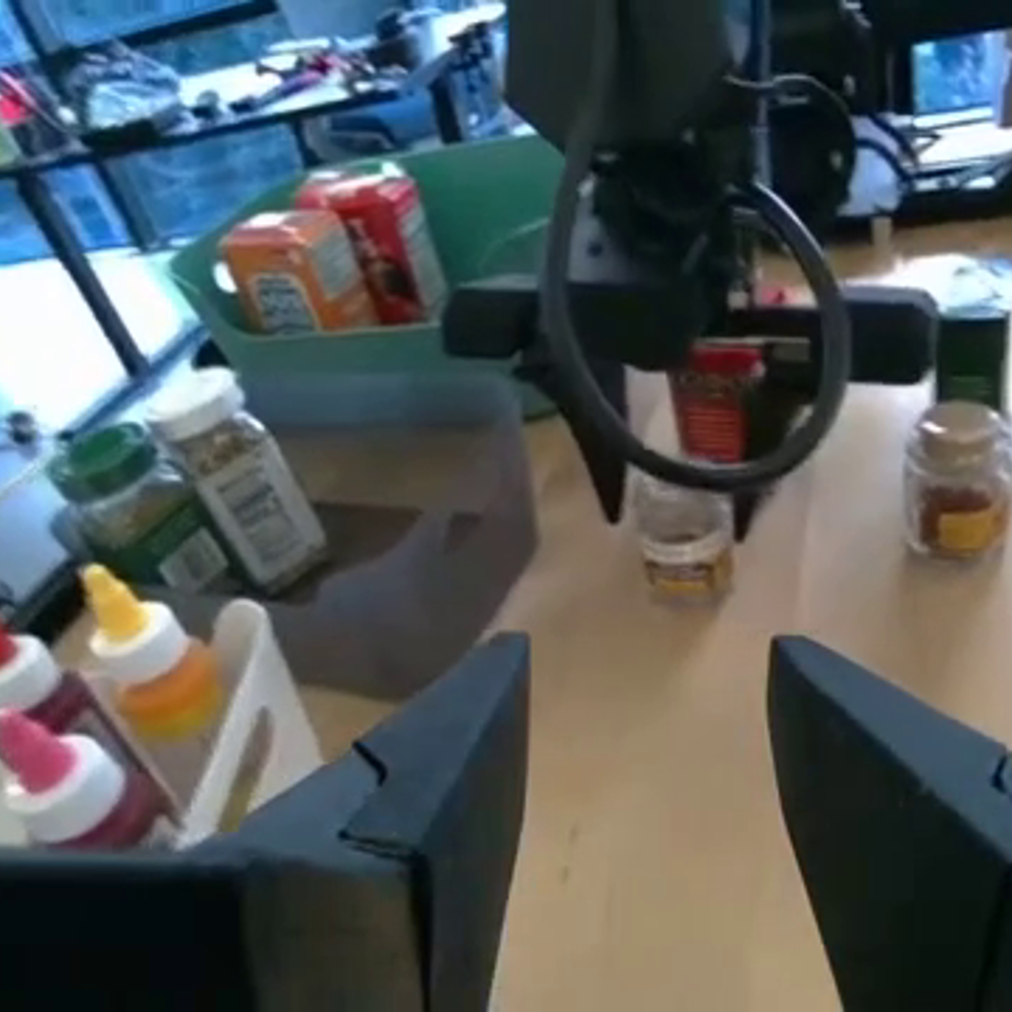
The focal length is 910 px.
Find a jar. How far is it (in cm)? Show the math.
Pixel: (957, 462)
Edge pixels: (958, 403), (958, 558)
Span in the image = 558 - 403 = 155 px
True span ≈ 6.3 cm
Depth = focal length × true span / span in the image = 910 × 6.3 / 155 = 37.0 cm
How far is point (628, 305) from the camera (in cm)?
28.0
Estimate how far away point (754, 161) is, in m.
0.32
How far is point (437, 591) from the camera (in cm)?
37.0
